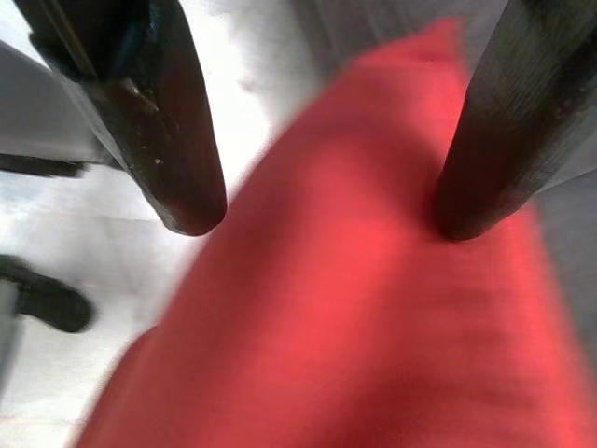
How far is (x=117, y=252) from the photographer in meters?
0.61

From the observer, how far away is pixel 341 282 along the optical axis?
0.09 metres

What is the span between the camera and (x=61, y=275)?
1.959 ft

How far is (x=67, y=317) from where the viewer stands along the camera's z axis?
0.58 metres

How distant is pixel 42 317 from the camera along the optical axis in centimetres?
56.8

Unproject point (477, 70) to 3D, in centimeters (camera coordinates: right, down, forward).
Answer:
(3.6, -3.1, 7.3)

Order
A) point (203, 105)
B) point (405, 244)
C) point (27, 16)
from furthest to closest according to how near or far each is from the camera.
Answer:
point (405, 244)
point (203, 105)
point (27, 16)

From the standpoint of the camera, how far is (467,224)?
8.5 cm

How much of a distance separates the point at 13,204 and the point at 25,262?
3.72 inches

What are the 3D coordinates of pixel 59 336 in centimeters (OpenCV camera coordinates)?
(-40.0, 18.3, 60.1)

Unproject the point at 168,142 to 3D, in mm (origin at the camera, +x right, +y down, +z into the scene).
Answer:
(-22, -14, 62)

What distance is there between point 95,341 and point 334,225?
0.66m

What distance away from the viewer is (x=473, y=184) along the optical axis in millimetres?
77

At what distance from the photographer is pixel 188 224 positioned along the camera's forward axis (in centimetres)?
8.7

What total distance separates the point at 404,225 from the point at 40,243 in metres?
0.67

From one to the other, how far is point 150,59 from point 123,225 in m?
0.63

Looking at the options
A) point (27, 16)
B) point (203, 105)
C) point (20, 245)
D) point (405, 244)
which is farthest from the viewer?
point (20, 245)

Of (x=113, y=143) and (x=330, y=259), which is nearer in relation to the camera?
(x=113, y=143)

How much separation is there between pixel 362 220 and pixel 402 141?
28mm

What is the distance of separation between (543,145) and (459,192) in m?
0.02

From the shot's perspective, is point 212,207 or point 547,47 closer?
point 547,47

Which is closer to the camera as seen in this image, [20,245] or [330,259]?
[330,259]

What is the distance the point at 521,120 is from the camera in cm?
6.1
